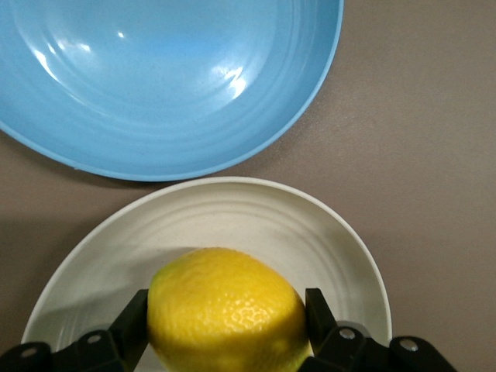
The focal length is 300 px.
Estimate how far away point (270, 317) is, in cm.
12.5
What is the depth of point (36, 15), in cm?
15.9
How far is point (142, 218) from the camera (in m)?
0.169
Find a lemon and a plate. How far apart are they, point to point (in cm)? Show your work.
Lemon: pixel (225, 314), depth ≈ 12.0 cm
Plate: pixel (126, 89), depth ≈ 17.2 cm
Difference in the image plane ≈ 12.4 cm
Depth difference = 17.2 - 12.0 = 5.2 cm
Straight-line distance = sqrt(difference in the image plane^2 + depth difference^2) = sqrt(12.4^2 + 5.2^2) = 13.4 cm
